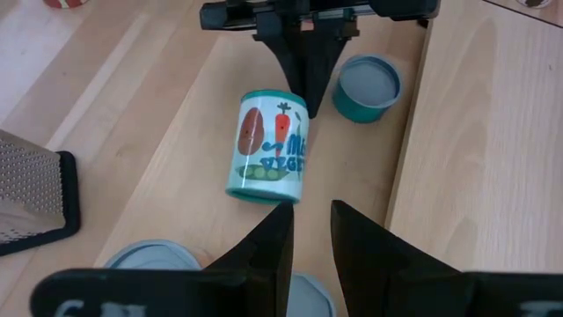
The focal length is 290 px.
1. Does moving the grater to the image centre require decreasing its x-coordinate?
No.
2. Starting at the middle of the photo, does the path to the grater head away from or towards the left border?
Towards.
